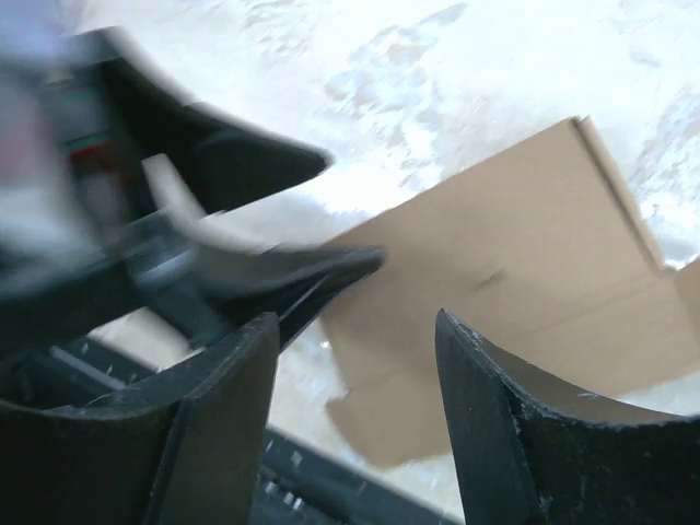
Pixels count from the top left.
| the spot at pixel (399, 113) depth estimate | 31.1 centimetres |
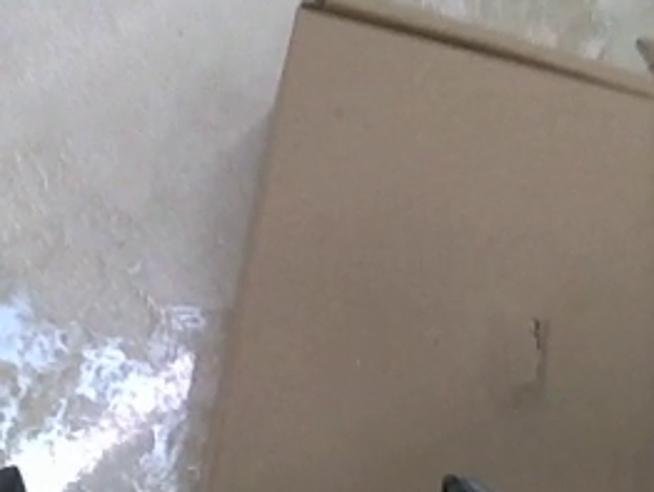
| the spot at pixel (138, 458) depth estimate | 23.0 centimetres |
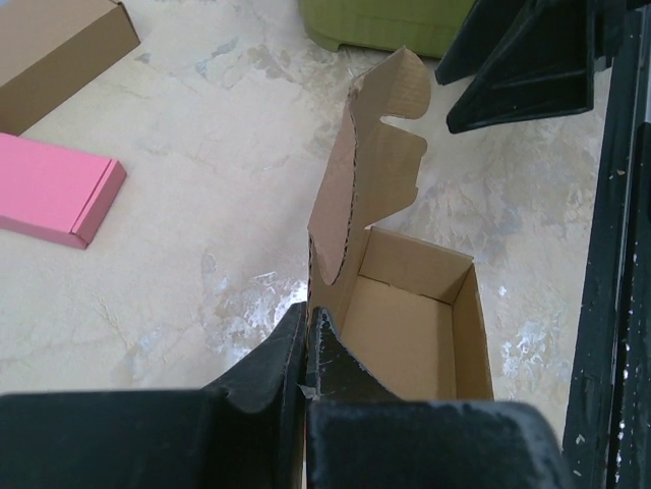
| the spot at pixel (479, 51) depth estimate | 29.9 centimetres |
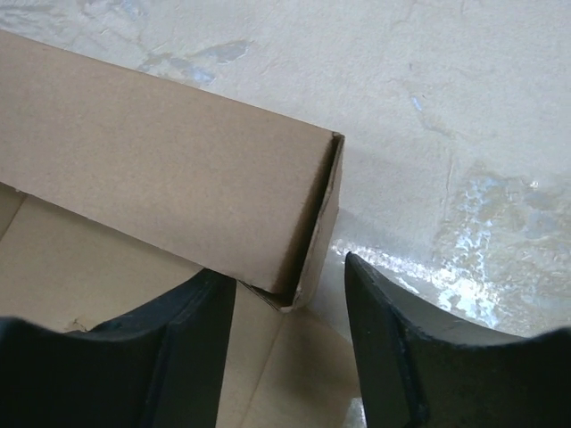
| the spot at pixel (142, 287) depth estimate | 18.9 centimetres |
